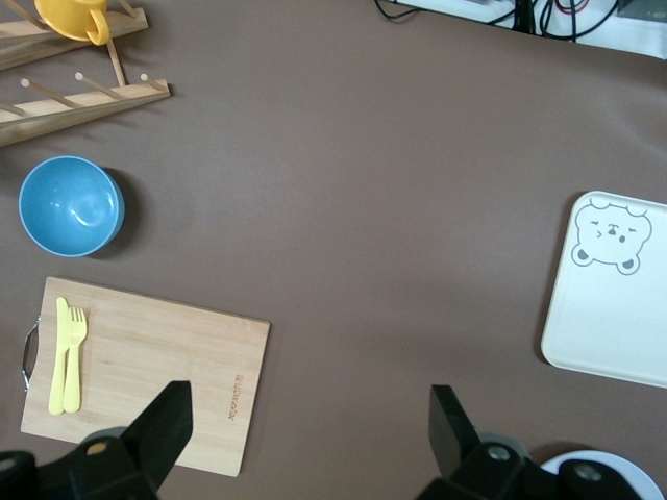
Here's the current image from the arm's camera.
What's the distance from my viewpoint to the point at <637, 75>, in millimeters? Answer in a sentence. The point at <637, 75> sits about 589 mm away.
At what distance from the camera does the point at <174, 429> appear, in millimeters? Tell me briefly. Depth: 135 mm.
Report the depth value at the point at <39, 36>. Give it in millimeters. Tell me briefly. About 547 mm from the camera.
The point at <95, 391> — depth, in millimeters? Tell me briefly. Estimated at 593 mm.
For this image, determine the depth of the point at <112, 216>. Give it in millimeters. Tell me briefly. Close to 571 mm.
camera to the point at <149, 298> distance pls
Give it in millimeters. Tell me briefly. Around 585 mm.
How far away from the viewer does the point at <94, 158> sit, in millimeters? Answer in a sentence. It's roughly 587 mm from the lens.
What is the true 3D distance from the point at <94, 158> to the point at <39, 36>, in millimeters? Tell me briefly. Estimated: 169 mm.
